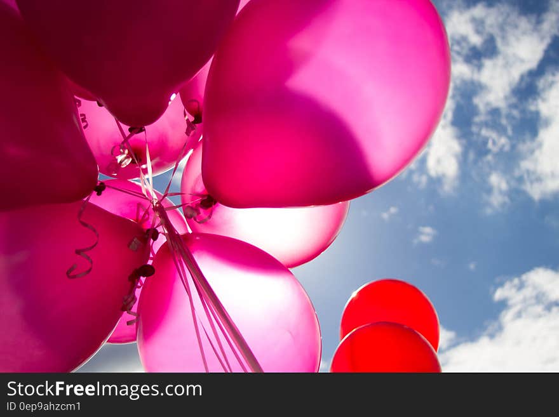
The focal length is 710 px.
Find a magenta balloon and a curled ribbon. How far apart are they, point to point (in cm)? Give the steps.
Magenta balloon: pixel (244, 303), depth: about 105.9 cm
Curled ribbon: pixel (87, 248), depth: about 99.0 cm
Difference in the image plane: about 23.3 cm
Depth difference = 105.9 - 99.0 = 6.9 cm
Total distance = sqrt(difference in the image plane^2 + depth difference^2) = sqrt(23.3^2 + 6.9^2) = 24.3 cm
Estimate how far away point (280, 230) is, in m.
1.23
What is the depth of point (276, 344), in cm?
105.3
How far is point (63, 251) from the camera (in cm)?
98.9
